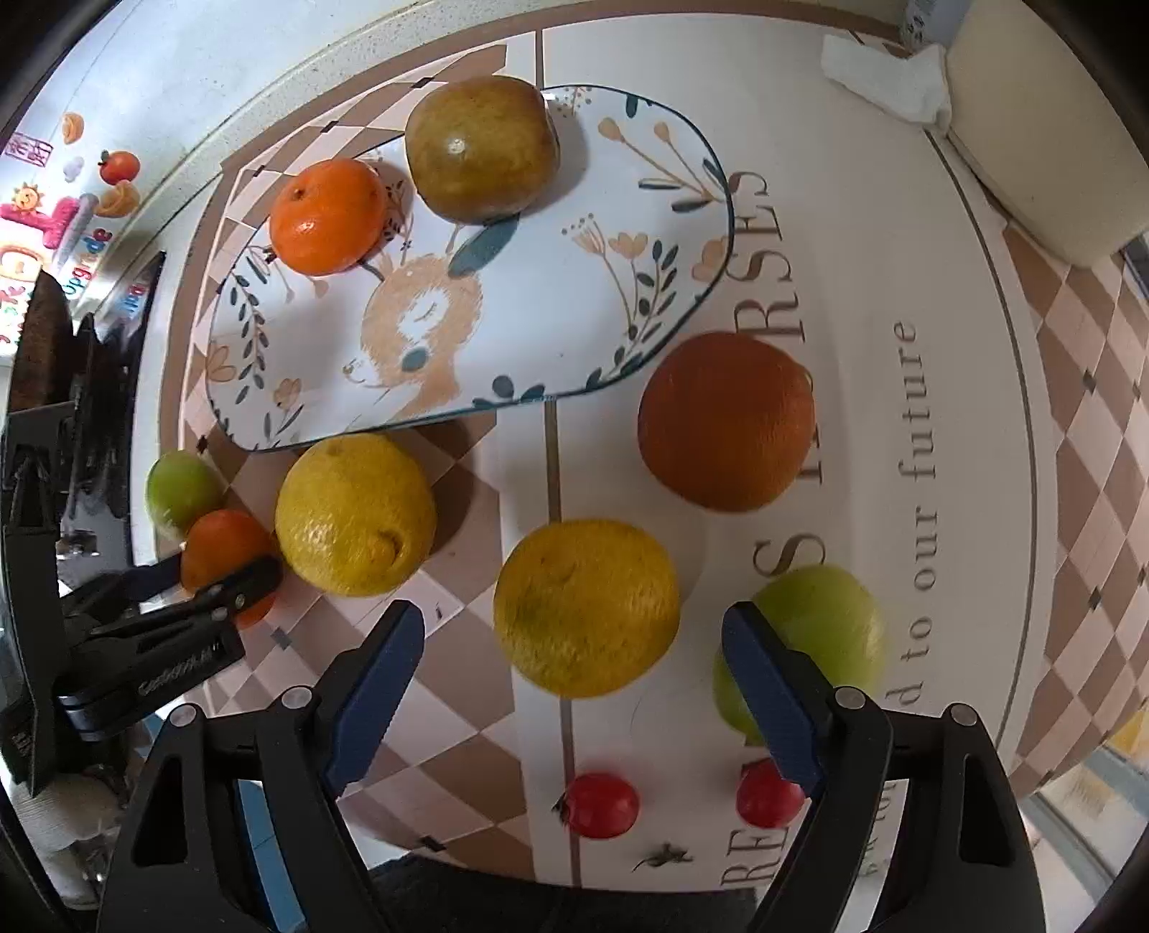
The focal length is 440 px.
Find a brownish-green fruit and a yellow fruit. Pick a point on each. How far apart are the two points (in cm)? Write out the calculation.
Brownish-green fruit: at (482, 148), depth ≈ 11.8 cm
Yellow fruit: at (586, 607), depth ≈ 11.5 cm
Offset across the image ≈ 15.3 cm
Depth offset = 11.8 - 11.5 = 0.3 cm
Distance = √(offset across the image² + depth offset²) = √(15.3² + 0.3²) = 15.3 cm
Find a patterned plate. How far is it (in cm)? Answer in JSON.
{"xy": [546, 288], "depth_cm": 16.2}
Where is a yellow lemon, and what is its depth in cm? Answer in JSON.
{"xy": [356, 514], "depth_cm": 12.9}
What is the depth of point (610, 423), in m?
0.165
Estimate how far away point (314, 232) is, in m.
0.147
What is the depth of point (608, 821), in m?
0.139
